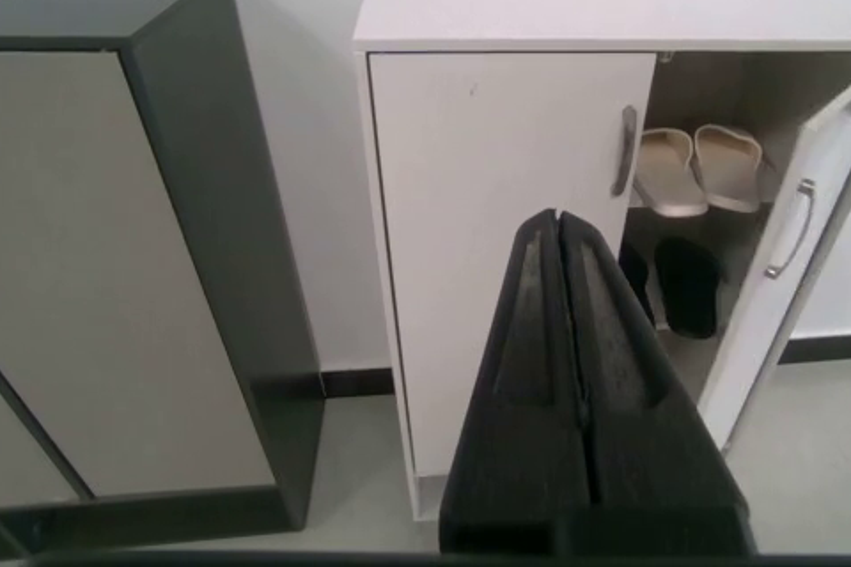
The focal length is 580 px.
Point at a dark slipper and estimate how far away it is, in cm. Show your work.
Location: (687, 266)
Opposite edges: (662, 287), (717, 287)
Size in pixels = 717 - 662 = 55 px
Real size: about 8.3 cm
Depth = focal length * real size / size in pixels = 580 * 8.3 / 55 = 87.5 cm
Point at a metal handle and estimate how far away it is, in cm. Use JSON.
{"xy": [628, 112], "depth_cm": 58.1}
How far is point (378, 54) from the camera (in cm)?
50.6
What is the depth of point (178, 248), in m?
0.60
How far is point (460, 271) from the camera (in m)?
0.67
